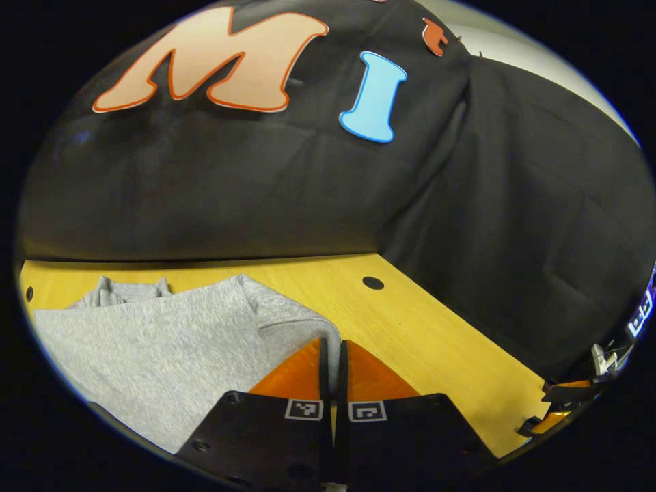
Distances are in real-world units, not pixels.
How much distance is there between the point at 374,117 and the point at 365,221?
274 millimetres

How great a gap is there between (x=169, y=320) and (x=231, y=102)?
1.127 ft

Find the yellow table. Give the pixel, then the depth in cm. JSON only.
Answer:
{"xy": [420, 328], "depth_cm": 35.8}

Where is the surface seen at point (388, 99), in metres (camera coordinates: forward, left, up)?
(0.364, -0.127, 0.366)

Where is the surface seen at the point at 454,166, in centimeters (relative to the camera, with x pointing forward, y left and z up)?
(55.2, -38.7, 28.3)

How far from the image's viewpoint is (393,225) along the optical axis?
1.903ft

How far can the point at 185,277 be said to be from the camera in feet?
1.066

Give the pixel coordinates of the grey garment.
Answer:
(160,342)

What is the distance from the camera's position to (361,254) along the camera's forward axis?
59.7 cm

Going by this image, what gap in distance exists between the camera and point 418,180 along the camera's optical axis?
54.0cm

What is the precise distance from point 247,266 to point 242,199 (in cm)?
15.4

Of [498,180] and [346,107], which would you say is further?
[498,180]

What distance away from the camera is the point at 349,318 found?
0.353 meters

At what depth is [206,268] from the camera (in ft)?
1.198

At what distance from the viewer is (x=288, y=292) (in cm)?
37.6

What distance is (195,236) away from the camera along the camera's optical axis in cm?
32.3

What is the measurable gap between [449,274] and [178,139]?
0.774m

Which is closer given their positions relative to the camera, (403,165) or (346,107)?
(346,107)

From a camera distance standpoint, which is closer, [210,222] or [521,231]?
[210,222]
